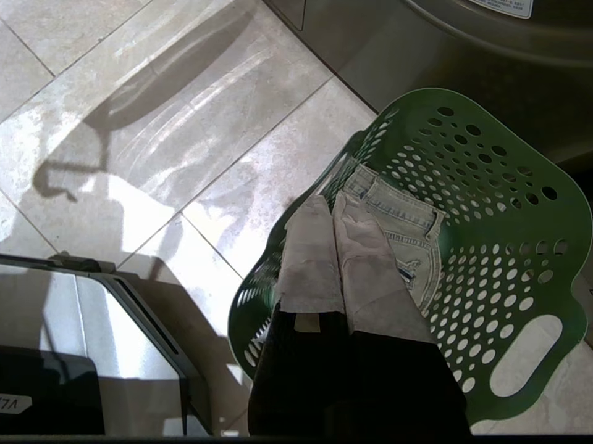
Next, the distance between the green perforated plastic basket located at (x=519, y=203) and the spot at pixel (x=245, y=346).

Approximately 397 mm.

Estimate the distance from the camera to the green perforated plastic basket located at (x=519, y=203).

Approximately 524 mm.

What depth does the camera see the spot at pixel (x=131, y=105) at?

Approximately 728 mm.

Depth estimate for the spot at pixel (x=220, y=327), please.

Approximately 702 mm.

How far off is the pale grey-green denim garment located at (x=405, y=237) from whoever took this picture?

Approximately 645 mm.

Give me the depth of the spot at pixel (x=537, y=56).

Approximately 411 mm.

